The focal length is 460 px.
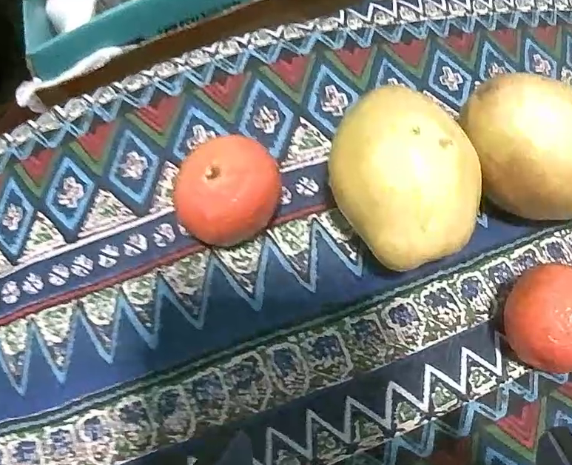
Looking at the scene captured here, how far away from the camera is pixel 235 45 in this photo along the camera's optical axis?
0.765 ft

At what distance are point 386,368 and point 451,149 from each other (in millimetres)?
93

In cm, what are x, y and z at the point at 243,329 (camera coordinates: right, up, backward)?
(-1.9, -4.0, -19.1)

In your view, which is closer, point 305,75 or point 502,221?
point 502,221

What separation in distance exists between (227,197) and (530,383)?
0.15 metres

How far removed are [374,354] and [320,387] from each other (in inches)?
1.07

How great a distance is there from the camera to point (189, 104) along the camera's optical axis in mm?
228

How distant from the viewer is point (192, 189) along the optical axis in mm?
177

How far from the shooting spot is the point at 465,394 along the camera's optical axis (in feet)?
0.56

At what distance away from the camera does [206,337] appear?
190 mm

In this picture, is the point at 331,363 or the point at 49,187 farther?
the point at 49,187

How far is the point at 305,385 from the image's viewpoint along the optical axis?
17.8cm

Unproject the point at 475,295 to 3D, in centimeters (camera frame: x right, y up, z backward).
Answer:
(8.6, -2.7, -19.2)

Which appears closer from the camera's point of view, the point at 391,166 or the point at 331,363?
the point at 391,166

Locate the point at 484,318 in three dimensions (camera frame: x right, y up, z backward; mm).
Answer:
(88, -38, -186)

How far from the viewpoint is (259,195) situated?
18.0cm

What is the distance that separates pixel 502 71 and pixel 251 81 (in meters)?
0.15

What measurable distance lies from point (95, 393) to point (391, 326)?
0.13 meters

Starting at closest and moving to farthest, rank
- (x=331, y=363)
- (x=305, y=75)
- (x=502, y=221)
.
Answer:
(x=331, y=363) < (x=502, y=221) < (x=305, y=75)

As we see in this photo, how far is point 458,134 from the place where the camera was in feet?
0.55

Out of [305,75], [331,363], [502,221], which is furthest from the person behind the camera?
[305,75]

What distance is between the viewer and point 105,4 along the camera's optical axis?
395mm

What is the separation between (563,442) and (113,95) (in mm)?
251
